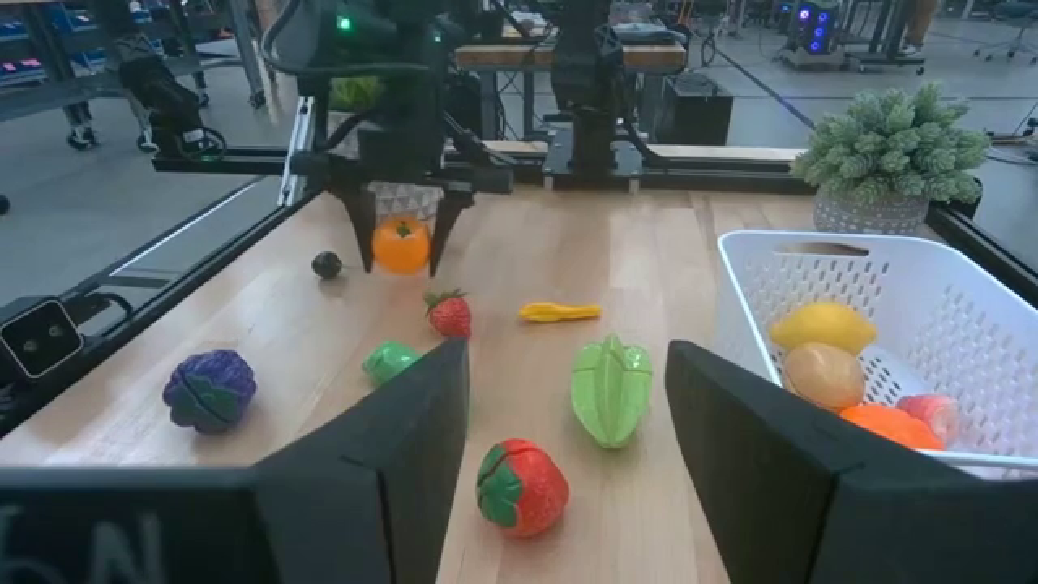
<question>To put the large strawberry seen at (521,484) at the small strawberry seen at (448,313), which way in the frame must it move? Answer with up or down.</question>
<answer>up</answer>
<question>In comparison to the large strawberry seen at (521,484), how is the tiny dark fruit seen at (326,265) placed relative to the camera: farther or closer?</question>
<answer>farther</answer>
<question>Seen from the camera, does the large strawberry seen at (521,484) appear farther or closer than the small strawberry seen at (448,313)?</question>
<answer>closer</answer>
